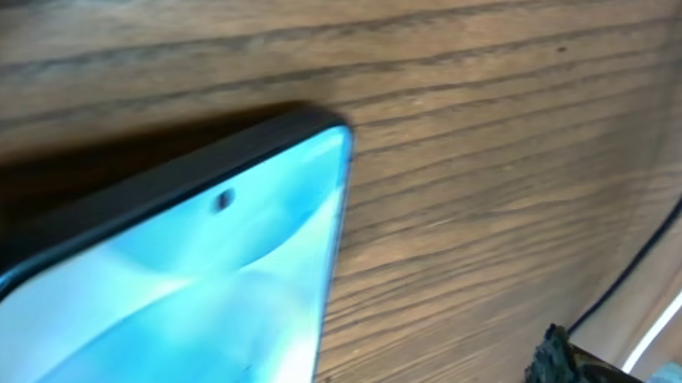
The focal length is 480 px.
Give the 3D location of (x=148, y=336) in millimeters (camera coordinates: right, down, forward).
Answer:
(-32, 24, 77)

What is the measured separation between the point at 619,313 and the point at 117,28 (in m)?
0.411

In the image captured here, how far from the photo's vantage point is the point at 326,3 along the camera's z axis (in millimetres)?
89

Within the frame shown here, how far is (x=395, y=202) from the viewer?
13.3 centimetres

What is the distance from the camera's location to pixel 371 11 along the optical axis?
9.6 centimetres

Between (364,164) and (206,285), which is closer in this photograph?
(206,285)

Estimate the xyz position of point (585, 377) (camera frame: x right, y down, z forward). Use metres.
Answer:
(0.041, 0.031, 0.082)

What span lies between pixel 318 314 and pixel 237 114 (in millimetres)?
55

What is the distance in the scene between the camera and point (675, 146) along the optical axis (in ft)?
0.812

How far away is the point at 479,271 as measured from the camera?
0.621 ft

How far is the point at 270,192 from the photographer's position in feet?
0.279

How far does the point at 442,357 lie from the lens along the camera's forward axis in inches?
8.36

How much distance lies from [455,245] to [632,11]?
0.305 feet

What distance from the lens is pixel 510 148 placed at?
0.507 feet

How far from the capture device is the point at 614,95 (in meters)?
0.179

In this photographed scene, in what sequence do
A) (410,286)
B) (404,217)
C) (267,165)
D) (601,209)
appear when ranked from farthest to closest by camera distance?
(601,209) > (410,286) > (404,217) > (267,165)

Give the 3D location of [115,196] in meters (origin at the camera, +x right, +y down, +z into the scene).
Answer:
(-0.037, 0.001, 0.076)

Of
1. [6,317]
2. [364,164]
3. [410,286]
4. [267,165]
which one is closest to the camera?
[6,317]

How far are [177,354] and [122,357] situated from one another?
0.45 inches

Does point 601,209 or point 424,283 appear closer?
point 424,283

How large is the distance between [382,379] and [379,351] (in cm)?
2.1
